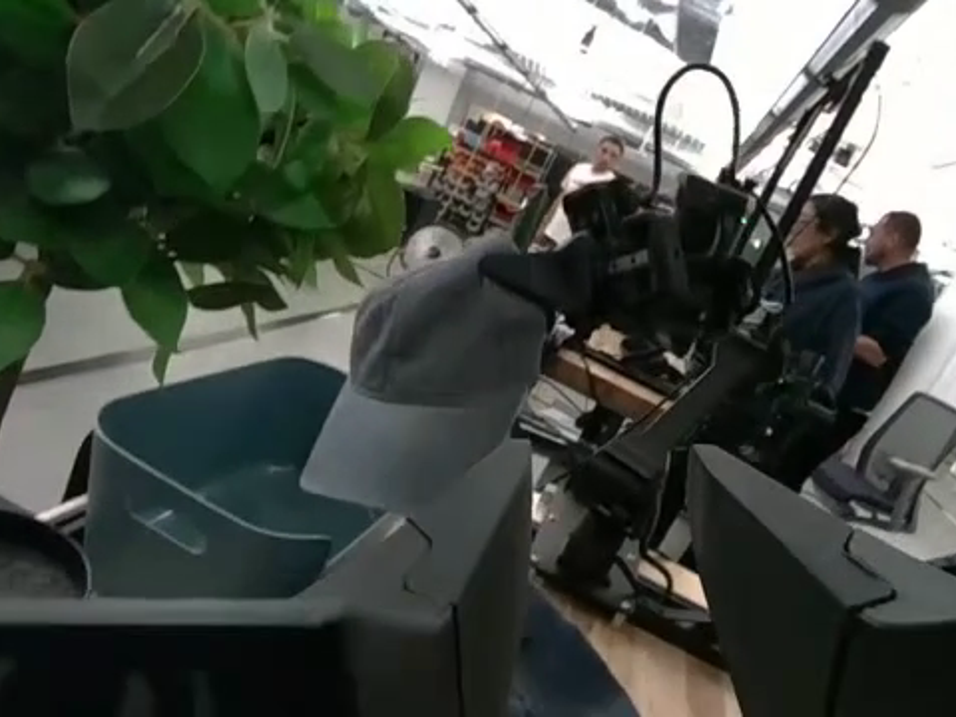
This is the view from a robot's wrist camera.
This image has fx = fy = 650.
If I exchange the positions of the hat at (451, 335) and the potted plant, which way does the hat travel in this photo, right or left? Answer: left
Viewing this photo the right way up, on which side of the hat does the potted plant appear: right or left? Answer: left
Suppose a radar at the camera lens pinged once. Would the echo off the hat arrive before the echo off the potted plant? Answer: no
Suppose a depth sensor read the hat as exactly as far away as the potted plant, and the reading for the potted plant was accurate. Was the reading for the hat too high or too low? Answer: too low
